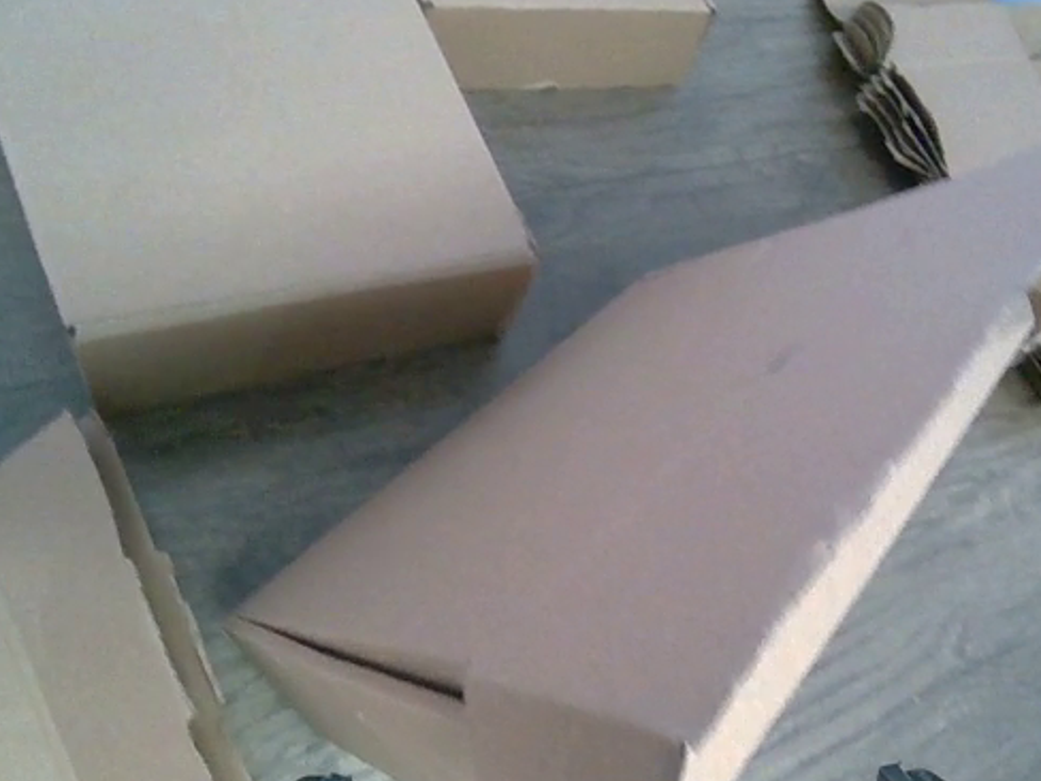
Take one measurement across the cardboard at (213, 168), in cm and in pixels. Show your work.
True span ≈ 18.0 cm
Edges: (24, 208), (469, 116)
Apparent span = √((469 - 24)² + (208 - 116)²) = 454 px
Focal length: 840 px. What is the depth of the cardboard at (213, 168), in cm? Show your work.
Depth = focal length · true span / apparent span = 840 · 18.0 / 454 = 33.3 cm
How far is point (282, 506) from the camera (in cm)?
34.6
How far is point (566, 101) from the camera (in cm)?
48.8
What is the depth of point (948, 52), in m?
0.621
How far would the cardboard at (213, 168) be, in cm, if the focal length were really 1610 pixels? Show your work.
Depth = focal length · true span / apparent span = 1610 · 18.0 / 454 = 63.8 cm
